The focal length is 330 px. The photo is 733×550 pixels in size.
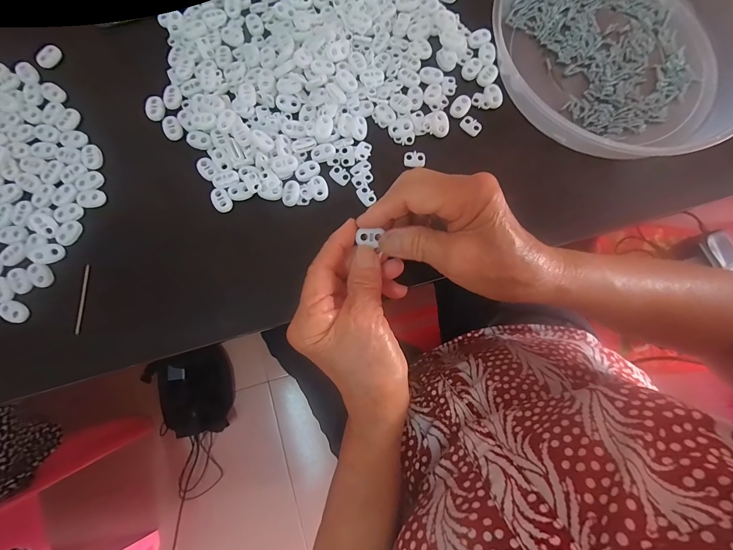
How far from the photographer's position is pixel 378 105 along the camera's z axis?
303 mm

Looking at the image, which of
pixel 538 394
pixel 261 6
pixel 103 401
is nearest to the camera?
pixel 538 394

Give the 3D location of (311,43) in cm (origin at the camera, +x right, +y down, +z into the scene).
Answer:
(-5.1, -21.4, 30.5)

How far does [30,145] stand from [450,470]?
17.76 inches

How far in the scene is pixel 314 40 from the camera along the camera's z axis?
0.31 m

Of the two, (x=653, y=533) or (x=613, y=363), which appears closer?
(x=653, y=533)

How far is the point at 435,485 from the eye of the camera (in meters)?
0.25

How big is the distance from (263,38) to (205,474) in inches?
43.08

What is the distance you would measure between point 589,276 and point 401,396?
0.14 meters

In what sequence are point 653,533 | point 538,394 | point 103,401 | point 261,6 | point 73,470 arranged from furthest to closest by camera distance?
point 103,401 → point 73,470 → point 261,6 → point 538,394 → point 653,533

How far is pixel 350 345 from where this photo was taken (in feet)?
0.65

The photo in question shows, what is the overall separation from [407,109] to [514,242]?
0.18 m

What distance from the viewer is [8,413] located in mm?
624

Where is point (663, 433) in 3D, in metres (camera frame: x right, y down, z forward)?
(0.171, 0.091, 0.190)

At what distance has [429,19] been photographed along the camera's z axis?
12.29 inches

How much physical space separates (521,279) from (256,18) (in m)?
0.34

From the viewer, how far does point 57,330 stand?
0.958ft

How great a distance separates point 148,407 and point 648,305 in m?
1.20

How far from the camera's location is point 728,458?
175mm

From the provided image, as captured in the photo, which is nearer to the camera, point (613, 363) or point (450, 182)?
point (450, 182)

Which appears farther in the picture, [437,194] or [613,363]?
[613,363]

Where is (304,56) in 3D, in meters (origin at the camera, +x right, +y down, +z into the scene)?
(-0.055, -0.196, 0.296)

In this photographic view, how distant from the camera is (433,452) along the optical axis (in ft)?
0.96
